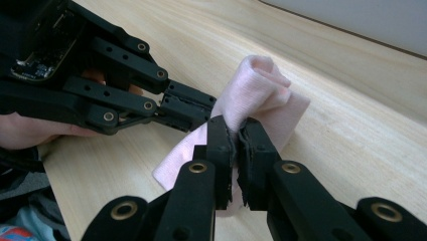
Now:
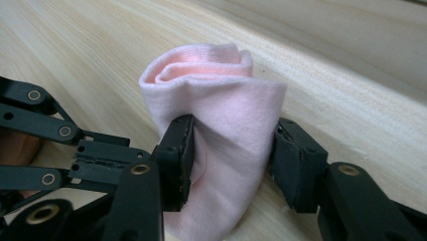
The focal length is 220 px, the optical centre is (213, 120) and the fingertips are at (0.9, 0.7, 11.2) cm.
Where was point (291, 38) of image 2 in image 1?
[310, 64]
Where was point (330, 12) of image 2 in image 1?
[339, 49]
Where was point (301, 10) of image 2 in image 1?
[318, 46]
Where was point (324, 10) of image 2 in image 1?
[335, 48]
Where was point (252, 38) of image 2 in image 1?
[282, 62]
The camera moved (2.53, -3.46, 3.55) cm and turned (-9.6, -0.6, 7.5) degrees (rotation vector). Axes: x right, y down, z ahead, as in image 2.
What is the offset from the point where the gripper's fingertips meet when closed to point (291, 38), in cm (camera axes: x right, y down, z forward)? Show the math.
Match in image 1: (310, 64)
Lens distortion: small
Corrected for the turn = (310, 64) rotated by (9.6, 0.6, -7.5) degrees = (308, 9)
Shift in y = 9 − 38 = -29 px
Pixels from centre = 9 − 120 = -111 px
Depth = (focal length × move down − pixels from centre × move ahead) ÷ shift = (220 × (-3.46) − (-111) × 3.55) ÷ (-29) = (-761.2 − (-394.05)) ÷ (-29) = -367.15 ÷ (-29) = 12.7 cm
Right of the camera = (x − centre x) × depth ÷ focal length = (291 − 213) × 12.7 ÷ 220 = 4.5 cm
Down from the camera = (y − centre y) × depth ÷ focal length = (38 − 120) × 12.7 ÷ 220 = -4.7 cm
From the fingertips = (right, down, depth) − fingertips = (4.5, -4.7, 12.7) − (0.9, 0.7, 11.2) = (3.6, -5.4, 1.5) cm
Would closing now pinch that exact spot? no
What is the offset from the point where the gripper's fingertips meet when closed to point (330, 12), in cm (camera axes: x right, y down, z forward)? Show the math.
Match in image 1: (339, 49)
Lens distortion: small
Corrected for the turn = (339, 49) rotated by (9.6, 0.6, -7.5) degrees = (339, -13)
Shift in y = -13 − 12 = -25 px
Pixels from centre = -13 − 120 = -133 px
Depth = (focal length × move down − pixels from centre × move ahead) ÷ shift = (220 × (-3.46) − (-133) × 3.55) ÷ (-25) = (-761.2 − (-472.15)) ÷ (-25) = -289.05 ÷ (-25) = 11.6 cm
Right of the camera ≈ 6.3 cm
Down from the camera ≈ -5.8 cm
From the fingertips = (right, down, depth) − fingertips = (6.3, -5.8, 11.6) − (0.9, 0.7, 11.2) = (5.4, -6.5, 0.4) cm
Would closing now pinch that exact spot? no
